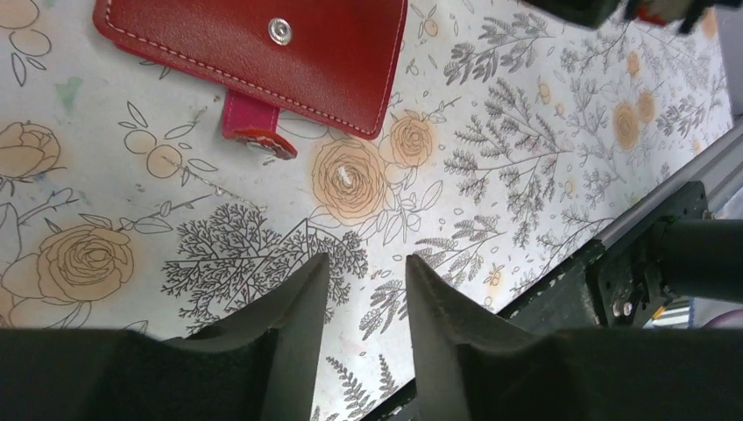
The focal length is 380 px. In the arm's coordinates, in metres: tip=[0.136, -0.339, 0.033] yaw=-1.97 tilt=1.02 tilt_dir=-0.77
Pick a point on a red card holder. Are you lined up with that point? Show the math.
Red card holder: at (310, 65)
Where the gripper would land if lowered straight down: (337, 257)
Gap right in the picture ~ -0.022 m
Gap up in the picture ~ 0.078 m
Picture right, in the arm's axes = (cos(yaw), sin(yaw)) = (cos(-1.97), sin(-1.97)) = (-0.389, -0.921)
Picture up, in the arm's axes = (-sin(yaw), cos(yaw)) = (0.921, -0.389)
Move = gap right * picture right + gap up * picture up = -0.022 * (-0.389, -0.921) + 0.078 * (0.921, -0.389) = (0.080, -0.010) m
Goal = tip + move = (0.136, -0.339) + (0.080, -0.010) = (0.216, -0.349) m
Distance to move = sqrt(0.080**2 + (-0.010)**2) = 0.081 m
Lined up (within 0.02 m)? 0.081 >= 0.02, so no
